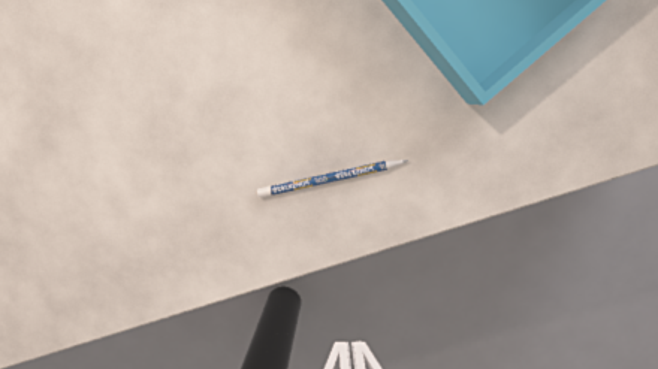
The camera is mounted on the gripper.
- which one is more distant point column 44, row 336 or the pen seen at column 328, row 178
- point column 44, row 336
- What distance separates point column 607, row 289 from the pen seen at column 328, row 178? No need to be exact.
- 99 cm
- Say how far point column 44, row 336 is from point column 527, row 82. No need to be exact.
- 48 cm
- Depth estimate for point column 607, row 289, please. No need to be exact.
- 98 cm
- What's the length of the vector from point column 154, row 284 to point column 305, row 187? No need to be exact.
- 17 cm
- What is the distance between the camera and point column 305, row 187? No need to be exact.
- 32 cm
